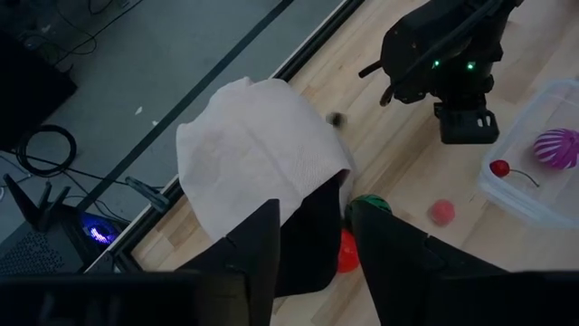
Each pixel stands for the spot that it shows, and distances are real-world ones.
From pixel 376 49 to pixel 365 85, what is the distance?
8.6cm

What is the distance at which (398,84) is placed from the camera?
1.062 ft

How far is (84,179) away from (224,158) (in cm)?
166.6

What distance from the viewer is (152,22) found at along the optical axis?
201.6 cm

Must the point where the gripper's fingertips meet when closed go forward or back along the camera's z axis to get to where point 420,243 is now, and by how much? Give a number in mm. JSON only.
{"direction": "back", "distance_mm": 40}

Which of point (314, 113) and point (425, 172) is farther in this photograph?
point (425, 172)

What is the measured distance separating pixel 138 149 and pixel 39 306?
1.765 metres

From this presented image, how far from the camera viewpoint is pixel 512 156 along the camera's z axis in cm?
42.5

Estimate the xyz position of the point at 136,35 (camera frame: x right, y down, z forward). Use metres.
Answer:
(-1.066, -0.892, 1.991)

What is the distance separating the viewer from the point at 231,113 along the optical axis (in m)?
0.313

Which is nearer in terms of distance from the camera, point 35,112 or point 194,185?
point 194,185

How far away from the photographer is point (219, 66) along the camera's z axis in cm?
173.2

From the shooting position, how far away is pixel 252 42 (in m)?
1.756

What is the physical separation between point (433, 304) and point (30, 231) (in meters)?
1.000

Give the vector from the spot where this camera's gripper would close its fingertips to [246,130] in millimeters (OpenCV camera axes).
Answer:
(-55, -54, 185)

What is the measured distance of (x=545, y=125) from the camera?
0.433m

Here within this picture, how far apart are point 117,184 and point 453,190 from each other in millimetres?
1605

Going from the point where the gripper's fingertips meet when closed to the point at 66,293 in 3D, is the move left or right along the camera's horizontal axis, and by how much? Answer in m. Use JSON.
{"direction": "left", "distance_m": 0.037}

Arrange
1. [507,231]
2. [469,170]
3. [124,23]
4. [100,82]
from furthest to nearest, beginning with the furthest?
[124,23] → [100,82] → [469,170] → [507,231]

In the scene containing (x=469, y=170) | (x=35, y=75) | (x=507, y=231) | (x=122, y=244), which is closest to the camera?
(x=507, y=231)

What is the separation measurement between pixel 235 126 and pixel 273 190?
85 mm

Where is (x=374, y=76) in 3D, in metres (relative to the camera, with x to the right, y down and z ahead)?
(0.149, -0.161, 0.528)

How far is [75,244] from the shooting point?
2.337 feet

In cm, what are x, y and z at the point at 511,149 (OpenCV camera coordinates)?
(32.6, -2.4, 42.9)

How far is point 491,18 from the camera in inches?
10.43

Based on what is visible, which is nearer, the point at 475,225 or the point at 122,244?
the point at 475,225

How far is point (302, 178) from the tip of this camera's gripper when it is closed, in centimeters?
14.1
